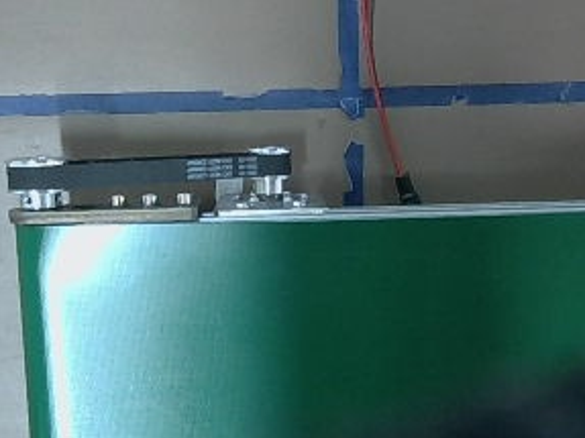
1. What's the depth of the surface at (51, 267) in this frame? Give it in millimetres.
That's 402 millimetres.
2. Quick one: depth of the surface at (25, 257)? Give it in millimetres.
The camera is 401 millimetres from the surface at (25, 257).
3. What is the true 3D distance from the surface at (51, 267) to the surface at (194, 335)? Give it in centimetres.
Looks like 6.8 centimetres.
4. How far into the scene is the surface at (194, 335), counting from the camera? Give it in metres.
Approximately 0.409 metres.
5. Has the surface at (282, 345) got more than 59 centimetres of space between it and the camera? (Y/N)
N
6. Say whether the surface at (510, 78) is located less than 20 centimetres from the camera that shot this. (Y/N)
N
